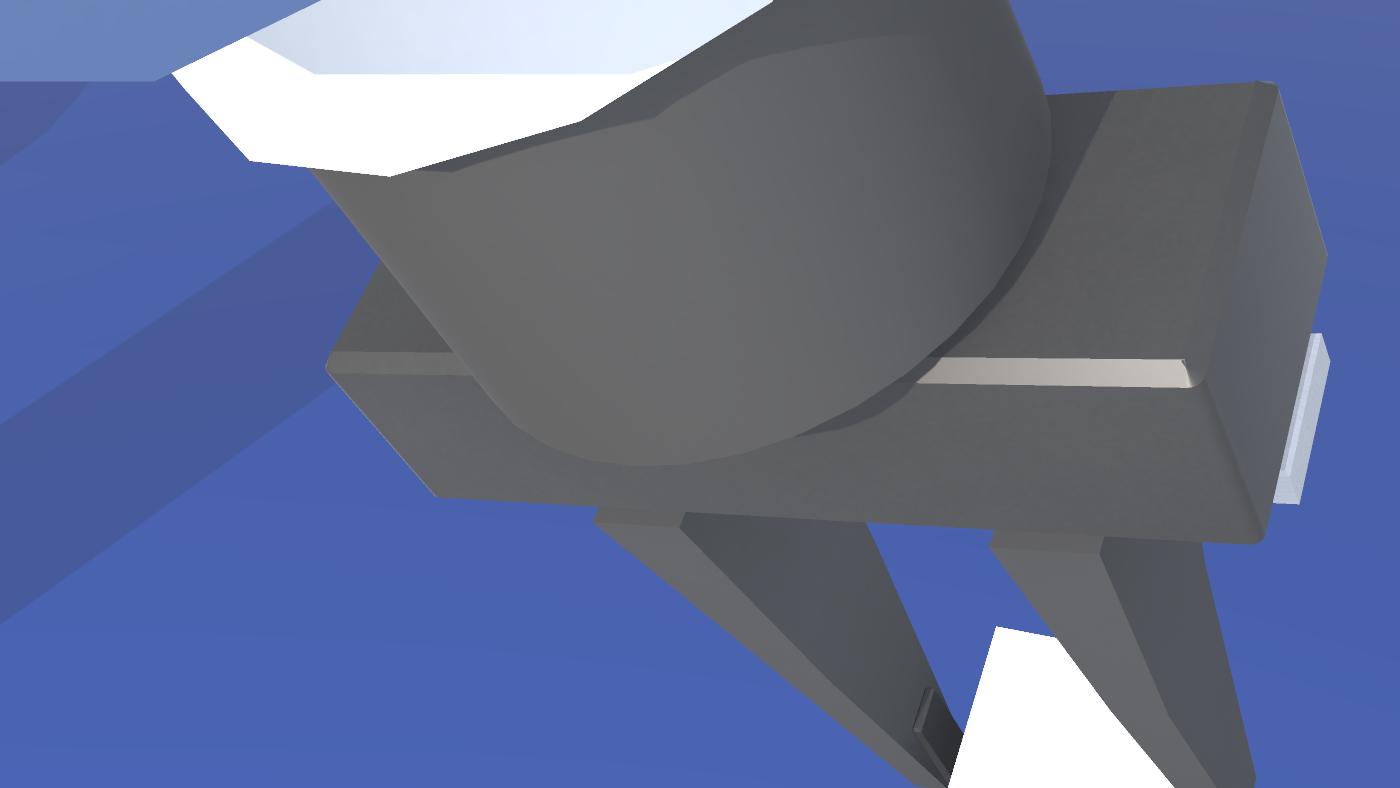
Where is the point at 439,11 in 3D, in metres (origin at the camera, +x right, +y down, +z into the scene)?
(-0.020, -0.029, 0.150)

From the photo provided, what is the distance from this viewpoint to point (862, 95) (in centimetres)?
17.4

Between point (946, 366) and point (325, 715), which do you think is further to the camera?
point (325, 715)

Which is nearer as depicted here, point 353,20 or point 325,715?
point 353,20

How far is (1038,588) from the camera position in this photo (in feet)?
0.759

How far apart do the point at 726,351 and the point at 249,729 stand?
1.773 feet

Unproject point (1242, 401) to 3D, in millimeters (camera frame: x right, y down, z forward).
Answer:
(53, 1, 194)

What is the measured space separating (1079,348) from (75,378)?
2.437 ft

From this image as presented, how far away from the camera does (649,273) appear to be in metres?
0.177

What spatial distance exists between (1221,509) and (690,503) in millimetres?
64

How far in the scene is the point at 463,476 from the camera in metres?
0.249

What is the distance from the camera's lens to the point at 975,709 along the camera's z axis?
0.303 m

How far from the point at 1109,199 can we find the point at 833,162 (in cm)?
3.9

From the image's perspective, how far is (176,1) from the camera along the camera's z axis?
4.62 inches

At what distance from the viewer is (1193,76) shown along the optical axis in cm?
109.9

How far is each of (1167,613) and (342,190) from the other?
0.402 feet

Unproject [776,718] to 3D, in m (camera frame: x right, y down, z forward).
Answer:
(0.026, 0.112, 0.689)

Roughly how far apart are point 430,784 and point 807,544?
419 mm

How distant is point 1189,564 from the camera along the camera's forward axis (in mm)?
259

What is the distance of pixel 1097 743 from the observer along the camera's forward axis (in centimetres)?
29.6

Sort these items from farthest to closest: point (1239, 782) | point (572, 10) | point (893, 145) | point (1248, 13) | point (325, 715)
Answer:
point (1248, 13)
point (325, 715)
point (1239, 782)
point (893, 145)
point (572, 10)

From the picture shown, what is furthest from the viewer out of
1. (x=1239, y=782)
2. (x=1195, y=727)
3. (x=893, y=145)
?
(x=1239, y=782)
